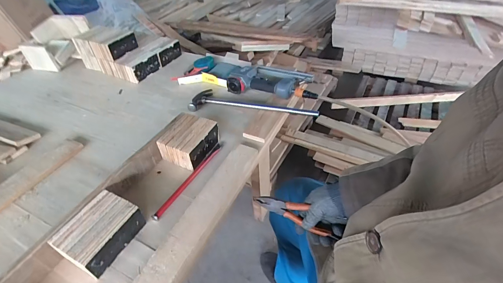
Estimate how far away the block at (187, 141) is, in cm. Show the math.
Edge pixels: (208, 118), (168, 162)
Real span across the view: about 13.8 cm
Span in the image = sqrt((208 - 168)^2 + (162 - 118)^2) = 59 px
Focal length: about 270 px
Depth = focal length * real span / span in the image = 270 * 13.8 / 59 = 63.2 cm
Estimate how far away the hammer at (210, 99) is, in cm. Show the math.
Edge pixels: (188, 105), (319, 111)
Real span across the view: about 37.1 cm
Span in the image = sqrt((319 - 188)^2 + (111 - 105)^2) = 131 px
Depth = focal length * real span / span in the image = 270 * 37.1 / 131 = 76.5 cm
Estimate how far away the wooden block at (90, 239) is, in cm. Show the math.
Edge pixels: (125, 199), (71, 262)
Real span across the view: about 14.8 cm
Span in the image = sqrt((125 - 71)^2 + (262 - 199)^2) = 83 px
Depth = focal length * real span / span in the image = 270 * 14.8 / 83 = 48.1 cm
